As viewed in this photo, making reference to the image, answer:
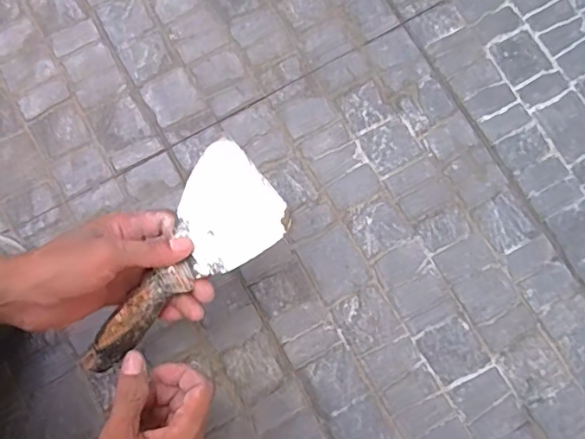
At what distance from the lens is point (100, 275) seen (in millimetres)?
348

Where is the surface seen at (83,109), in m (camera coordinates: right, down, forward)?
(-0.230, -0.121, 0.565)

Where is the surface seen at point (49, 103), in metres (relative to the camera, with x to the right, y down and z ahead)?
(-0.267, -0.128, 0.561)

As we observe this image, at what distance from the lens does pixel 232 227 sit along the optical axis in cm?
37.6

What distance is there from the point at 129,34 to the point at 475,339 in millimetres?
495

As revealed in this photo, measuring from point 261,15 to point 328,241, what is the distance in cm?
26.7

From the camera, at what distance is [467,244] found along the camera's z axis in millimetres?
558

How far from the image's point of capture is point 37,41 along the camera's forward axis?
57.3 cm

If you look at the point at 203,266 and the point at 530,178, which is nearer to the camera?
the point at 203,266

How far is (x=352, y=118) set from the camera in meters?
0.579

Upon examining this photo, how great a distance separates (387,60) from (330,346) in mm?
316

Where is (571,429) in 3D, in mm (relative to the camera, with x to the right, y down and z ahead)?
(268, 202, 527)

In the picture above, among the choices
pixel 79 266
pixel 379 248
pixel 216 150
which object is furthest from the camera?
pixel 379 248

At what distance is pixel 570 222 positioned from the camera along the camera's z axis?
0.566 meters

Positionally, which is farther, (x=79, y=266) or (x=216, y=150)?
(x=216, y=150)

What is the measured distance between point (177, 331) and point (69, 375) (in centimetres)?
11.5

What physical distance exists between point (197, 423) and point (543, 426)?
13.81 inches

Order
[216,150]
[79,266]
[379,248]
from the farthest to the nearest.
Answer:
[379,248] → [216,150] → [79,266]

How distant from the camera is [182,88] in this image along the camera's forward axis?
0.572m

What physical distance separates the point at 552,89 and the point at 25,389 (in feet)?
2.073

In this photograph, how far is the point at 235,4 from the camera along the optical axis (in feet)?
1.943

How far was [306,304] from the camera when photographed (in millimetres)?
537

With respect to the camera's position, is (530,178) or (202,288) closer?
(202,288)
